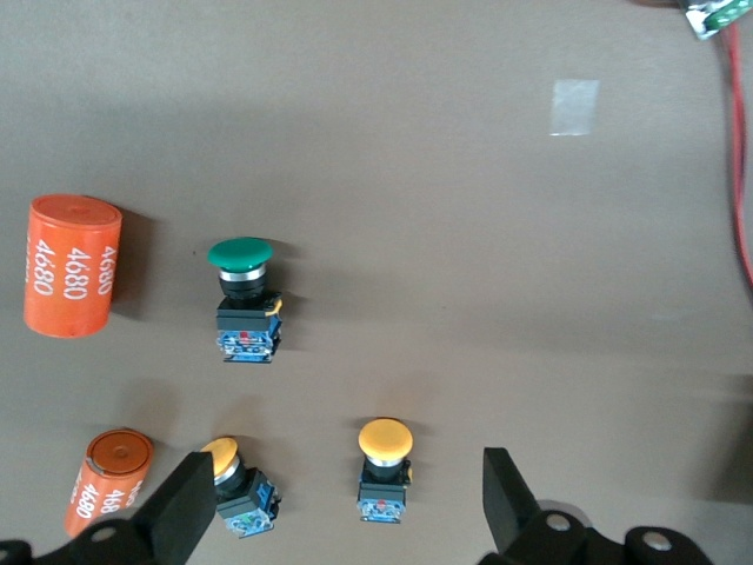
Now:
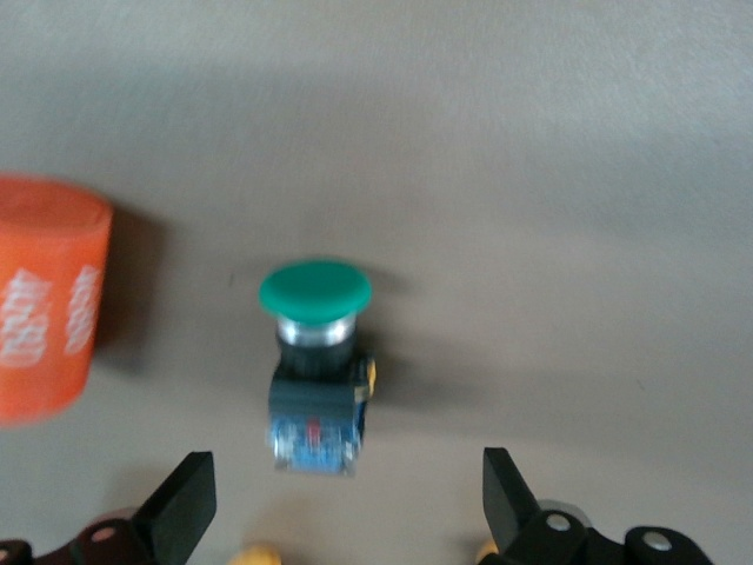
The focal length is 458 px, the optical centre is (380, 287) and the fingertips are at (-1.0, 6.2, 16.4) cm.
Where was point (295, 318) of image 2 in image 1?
[228, 267]
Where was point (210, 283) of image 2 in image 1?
[180, 255]
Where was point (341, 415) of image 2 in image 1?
[259, 326]
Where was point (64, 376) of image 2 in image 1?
[96, 311]
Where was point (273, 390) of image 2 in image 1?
[218, 313]
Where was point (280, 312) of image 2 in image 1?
[219, 264]
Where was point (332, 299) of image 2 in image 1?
[249, 256]
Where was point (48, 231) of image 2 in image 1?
[88, 226]
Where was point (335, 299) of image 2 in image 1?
[251, 256]
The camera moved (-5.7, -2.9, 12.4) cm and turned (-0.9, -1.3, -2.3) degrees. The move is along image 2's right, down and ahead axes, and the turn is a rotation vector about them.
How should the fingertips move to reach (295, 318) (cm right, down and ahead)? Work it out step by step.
In image 1: (228, 267)
Lens distortion: small
Corrected for the turn = (228, 267) rotated by (0.9, 1.3, 2.3) degrees = (240, 254)
Shift in y = 254 − 318 = -64 px
Pixels from centre = 254 − 287 = -33 px
Depth = (focal length × move down − pixels from centre × move ahead) ÷ shift = (458 × (-2.9) − (-33) × 12.4) ÷ (-64) = (-1328.2 − (-409.2)) ÷ (-64) = -919 ÷ (-64) = 14.4 cm
Right of the camera = (x − centre x) × depth ÷ focal length = (295 − 380) × 14.4 ÷ 458 = -2.7 cm
Down from the camera = (y − centre y) × depth ÷ focal length = (318 − 287) × 14.4 ÷ 458 = 1.0 cm
From the fingertips = (right, down, depth) − fingertips = (-2.7, 1.0, 14.4) − (-1.0, 6.2, 16.4) = (-1.7, -5.2, -2.0) cm
Is that point where the fingertips would close? no
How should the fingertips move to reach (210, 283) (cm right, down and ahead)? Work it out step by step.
In image 1: (180, 255)
Lens distortion: small
Corrected for the turn = (180, 255) rotated by (0.9, 1.3, 2.3) degrees = (194, 240)
Shift in y = 240 − 283 = -43 px
Pixels from centre = 240 − 287 = -47 px
Depth = (focal length × move down − pixels from centre × move ahead) ÷ shift = (458 × (-2.9) − (-47) × 12.4) ÷ (-43) = (-1328.2 − (-582.8)) ÷ (-43) = -745.4 ÷ (-43) = 17.3 cm
Right of the camera = (x − centre x) × depth ÷ focal length = (210 − 380) × 17.3 ÷ 458 = -6.4 cm
Down from the camera = (y − centre y) × depth ÷ focal length = (283 − 287) × 17.3 ÷ 458 = -0.2 cm
From the fingertips = (right, down, depth) − fingertips = (-6.4, -0.2, 17.3) − (-1.0, 6.2, 16.4) = (-5.4, -6.4, 0.9) cm
Is that point where the fingertips would close? no
